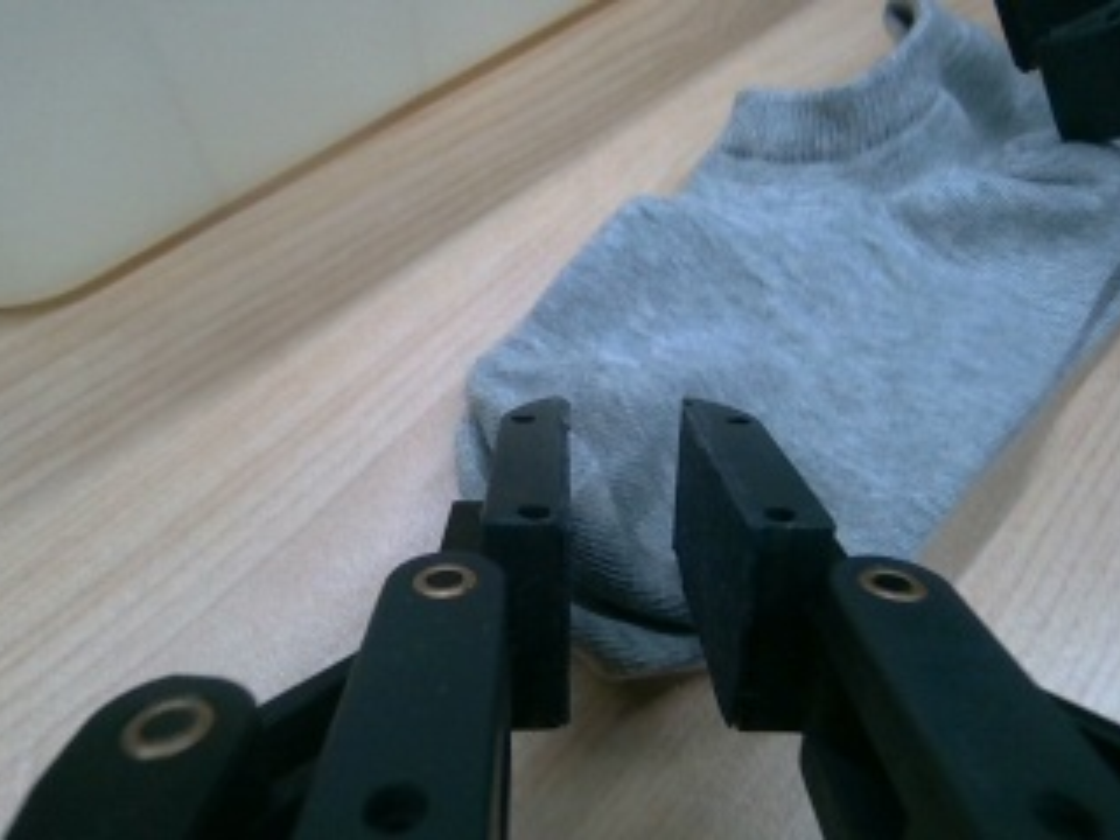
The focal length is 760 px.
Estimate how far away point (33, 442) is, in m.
0.134
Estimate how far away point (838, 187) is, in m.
0.151
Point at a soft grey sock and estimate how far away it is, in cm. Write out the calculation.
Location: (887, 267)
Edges: (642, 201), (962, 494)
Apparent span = √((962 − 642)² + (494 − 201)²) = 434 px
True span ≈ 7.2 cm
Distance = focal length × true span / apparent span = 760 × 7.2 / 434 = 12.6 cm
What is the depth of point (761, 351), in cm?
12.2
